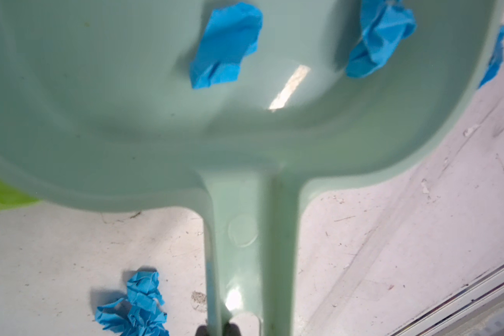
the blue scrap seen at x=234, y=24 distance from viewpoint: 8.7 centimetres
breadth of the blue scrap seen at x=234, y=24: 1.5 centimetres
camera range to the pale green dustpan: 8.2 centimetres
